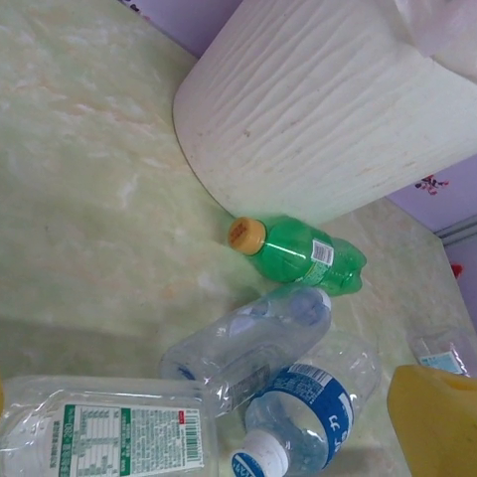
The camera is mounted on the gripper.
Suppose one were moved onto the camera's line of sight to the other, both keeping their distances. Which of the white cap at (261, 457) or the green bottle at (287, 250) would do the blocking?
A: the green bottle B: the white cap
B
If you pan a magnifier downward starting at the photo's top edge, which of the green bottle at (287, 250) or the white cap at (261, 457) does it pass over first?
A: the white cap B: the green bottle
B
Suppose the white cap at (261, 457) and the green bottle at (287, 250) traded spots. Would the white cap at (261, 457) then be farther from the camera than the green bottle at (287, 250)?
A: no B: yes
B
